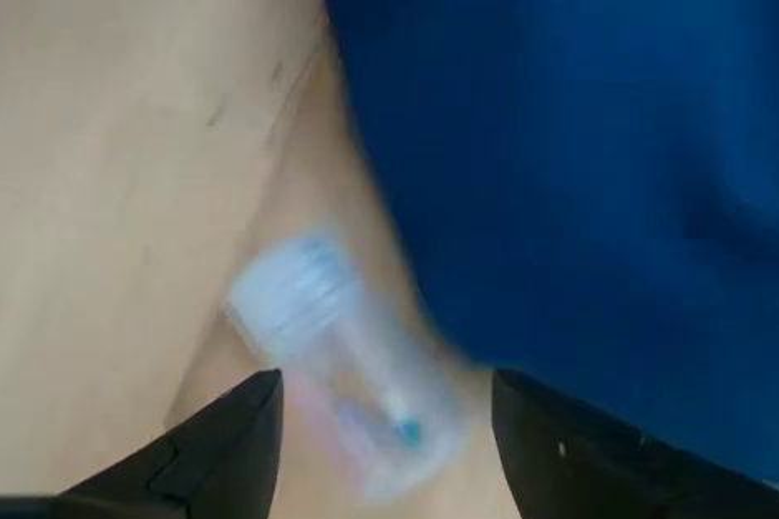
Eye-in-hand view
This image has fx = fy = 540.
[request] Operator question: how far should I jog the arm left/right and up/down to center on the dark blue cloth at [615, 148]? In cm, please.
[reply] Right: 4.2 centimeters, up: 4.8 centimeters
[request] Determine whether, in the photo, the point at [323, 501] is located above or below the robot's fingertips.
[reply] Below
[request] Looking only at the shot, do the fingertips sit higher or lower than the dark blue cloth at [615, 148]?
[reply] Lower
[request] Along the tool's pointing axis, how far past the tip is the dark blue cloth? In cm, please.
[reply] Approximately 0.9 centimeters
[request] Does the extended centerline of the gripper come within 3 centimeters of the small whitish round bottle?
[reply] Yep
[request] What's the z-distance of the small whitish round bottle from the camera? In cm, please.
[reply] Approximately 15.0 centimeters
